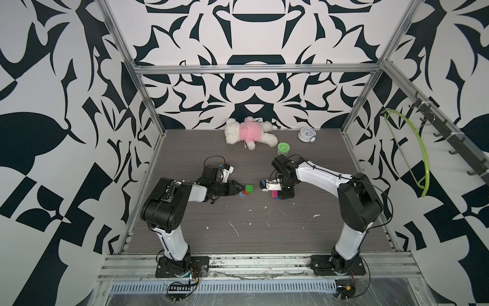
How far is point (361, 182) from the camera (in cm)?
50.6
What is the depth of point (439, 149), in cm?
67.5
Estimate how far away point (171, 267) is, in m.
0.69
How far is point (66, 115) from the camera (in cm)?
60.7
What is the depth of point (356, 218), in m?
0.49
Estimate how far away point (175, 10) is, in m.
0.77
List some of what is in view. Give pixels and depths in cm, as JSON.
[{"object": "aluminium cage frame", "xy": [395, 278], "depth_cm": 73.5}, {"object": "black hook rack", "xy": [448, 135], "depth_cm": 60.9}, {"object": "white plush toy pink shirt", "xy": [249, 132], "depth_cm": 109.8}, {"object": "white small alarm clock", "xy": [307, 134], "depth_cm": 116.0}]
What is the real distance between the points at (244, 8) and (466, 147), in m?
0.88
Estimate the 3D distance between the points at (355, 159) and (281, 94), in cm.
58.7
